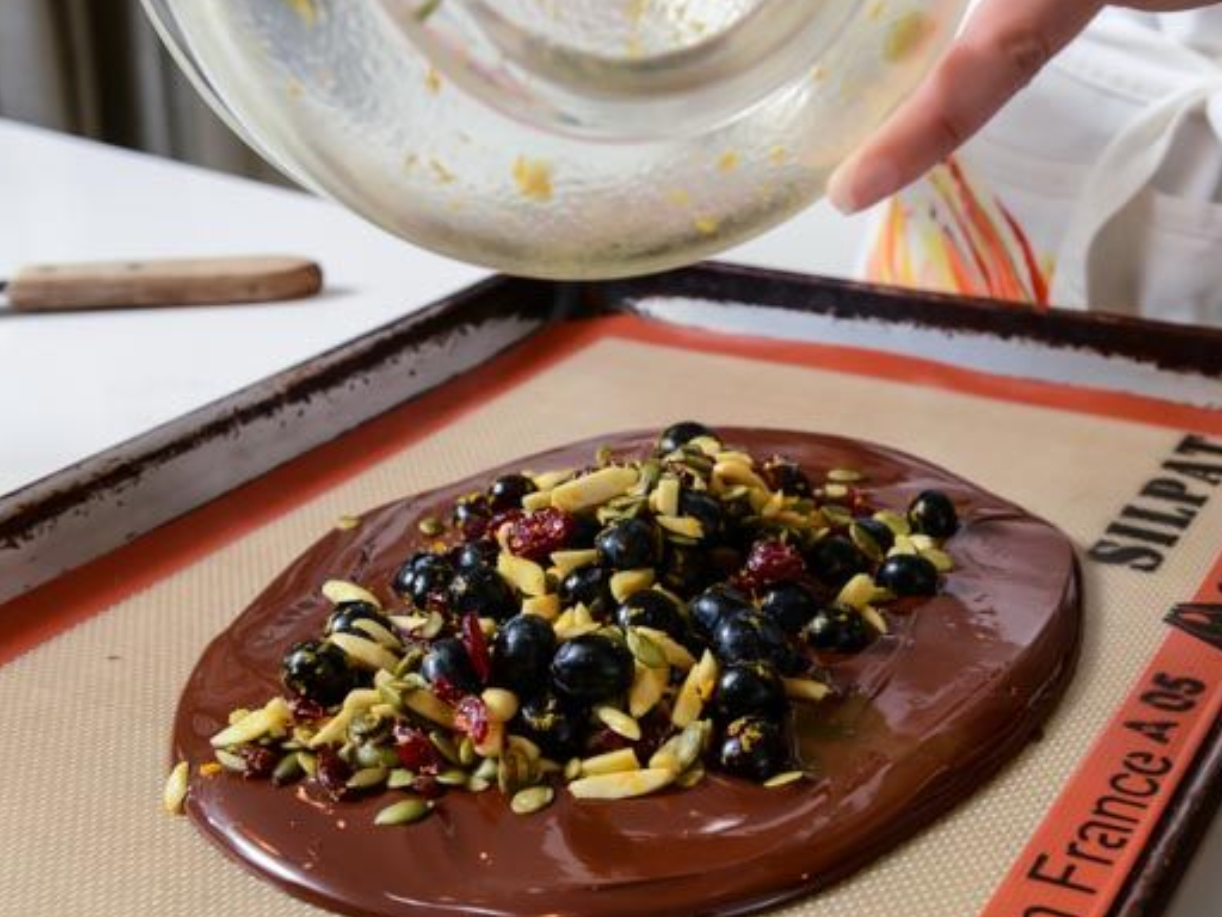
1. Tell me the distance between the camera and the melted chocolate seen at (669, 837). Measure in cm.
64.1 cm
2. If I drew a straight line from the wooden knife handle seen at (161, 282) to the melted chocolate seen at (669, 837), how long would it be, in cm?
41.4 cm
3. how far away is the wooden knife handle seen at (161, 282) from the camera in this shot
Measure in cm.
97.5 cm
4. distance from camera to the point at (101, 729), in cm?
70.2 cm
